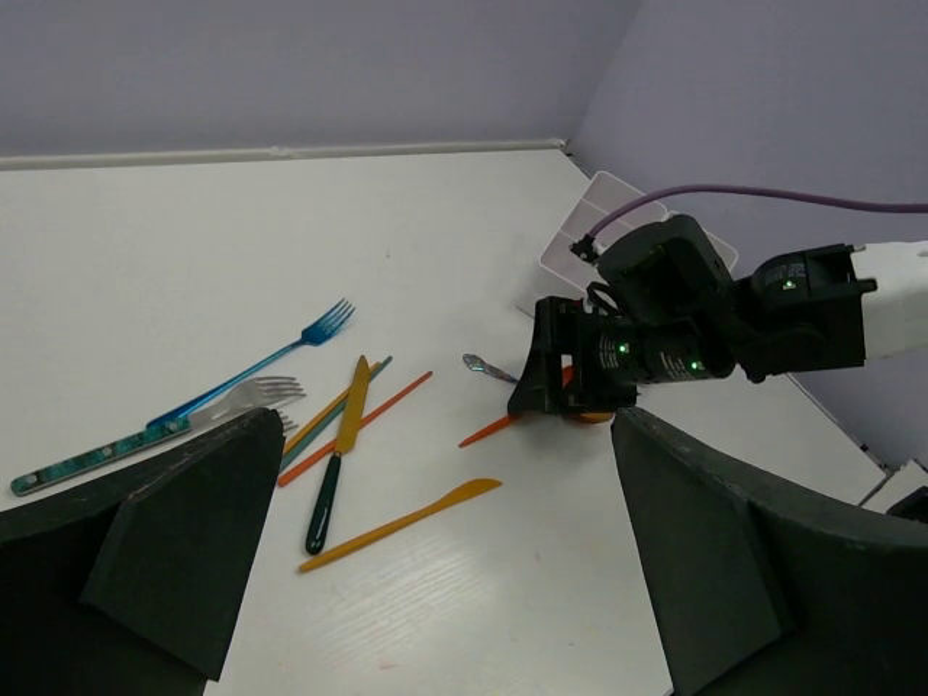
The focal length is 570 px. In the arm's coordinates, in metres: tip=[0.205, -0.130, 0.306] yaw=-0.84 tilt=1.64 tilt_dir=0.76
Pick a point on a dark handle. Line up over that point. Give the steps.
Dark handle: at (316, 532)
Where the gripper would land: (309, 688)
Gap right in the picture ≈ -0.014 m
Gap up in the picture ≈ 0.098 m
Picture right, in the arm's axes = (cos(yaw), sin(yaw)) = (cos(-0.84), sin(-0.84)) = (0.667, -0.745)
Picture up, in the arm's axes = (-sin(yaw), cos(yaw)) = (0.745, 0.667)
Move = gap right × picture right + gap up × picture up = -0.014 × (0.667, -0.745) + 0.098 × (0.745, 0.667) = (0.064, 0.076) m
Target = tip + move = (0.205, -0.130) + (0.064, 0.076) = (0.269, -0.054) m
Distance to move = √(0.064² + 0.076²) = 0.099 m
Lined up already (within 0.02 m)? 0.099 ≥ 0.02, so no
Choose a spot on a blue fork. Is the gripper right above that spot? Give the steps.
Blue fork: at (334, 319)
Where the gripper would land: (309, 688)
Gap right in the picture ≈ -0.036 m, ignoring height (the point only appears right of the landing spot because of the viewpoint)
Gap up in the picture ≈ 0.320 m
Picture right, in the arm's axes = (cos(yaw), sin(yaw)) = (cos(-0.84), sin(-0.84)) = (0.667, -0.745)
Picture up, in the arm's axes = (-sin(yaw), cos(yaw)) = (0.745, 0.667)
Move = gap right × picture right + gap up × picture up = -0.036 × (0.667, -0.745) + 0.320 × (0.745, 0.667) = (0.214, 0.240) m
Target = tip + move = (0.205, -0.130) + (0.214, 0.240) = (0.419, 0.110) m
Distance to move = √(0.214² + 0.240²) = 0.322 m
Lined up (within 0.02 m)? 0.322 ≥ 0.02, so no
